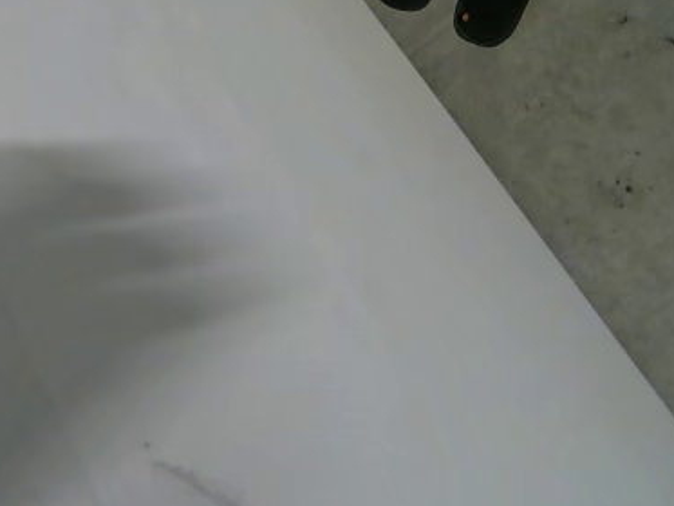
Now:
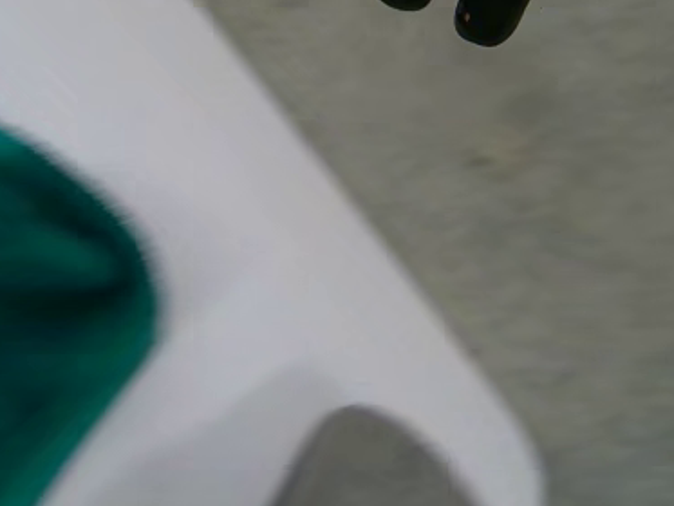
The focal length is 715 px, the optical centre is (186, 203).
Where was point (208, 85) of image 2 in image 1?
[540, 283]
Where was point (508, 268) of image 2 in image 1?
out of view
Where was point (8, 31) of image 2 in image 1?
[406, 229]
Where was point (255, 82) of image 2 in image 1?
[568, 277]
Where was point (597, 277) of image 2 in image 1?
out of view
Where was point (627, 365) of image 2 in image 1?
out of view
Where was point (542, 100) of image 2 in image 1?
out of view
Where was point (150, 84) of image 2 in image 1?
[506, 282]
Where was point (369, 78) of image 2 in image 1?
out of view
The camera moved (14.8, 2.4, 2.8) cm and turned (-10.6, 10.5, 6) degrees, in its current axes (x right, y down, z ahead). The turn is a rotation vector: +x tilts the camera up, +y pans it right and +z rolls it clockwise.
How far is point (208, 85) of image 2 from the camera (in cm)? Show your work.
Same point in image 1: (540, 283)
Lens distortion: small
Corrected for the turn = (540, 283) rotated by (10.6, -10.5, -6) degrees = (388, 121)
Parallax in x = 388 - 208 = 180 px
Pixels from centre = 388 - 186 = 202 px
Depth = (focal length × move right - pixels from centre × move ahead) / parallax = (715 × 14.8 - 202 × 2.8) / 180 = (10582 - 565.6) / 180 = 10016.4 / 180 = 55.6 cm
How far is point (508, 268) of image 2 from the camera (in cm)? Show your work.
Same point in image 1: out of view, so can't triangulate
Estimated depth ≈ 57.2 cm
